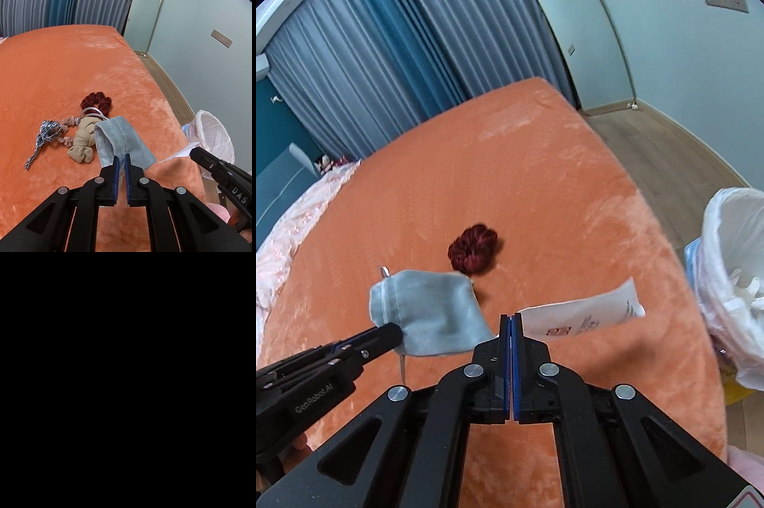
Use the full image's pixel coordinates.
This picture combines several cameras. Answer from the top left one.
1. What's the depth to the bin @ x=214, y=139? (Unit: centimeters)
That's 44.6 cm.
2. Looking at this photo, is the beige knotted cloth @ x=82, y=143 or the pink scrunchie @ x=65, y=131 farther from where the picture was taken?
Probably the pink scrunchie.
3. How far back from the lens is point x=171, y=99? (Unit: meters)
I'd estimate 1.279 m.
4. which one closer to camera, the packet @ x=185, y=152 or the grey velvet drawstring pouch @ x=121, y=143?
That would be the grey velvet drawstring pouch.
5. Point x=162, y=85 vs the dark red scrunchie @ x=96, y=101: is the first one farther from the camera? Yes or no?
yes
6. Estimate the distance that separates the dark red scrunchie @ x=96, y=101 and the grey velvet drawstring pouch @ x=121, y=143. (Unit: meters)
Straight line: 0.209 m.
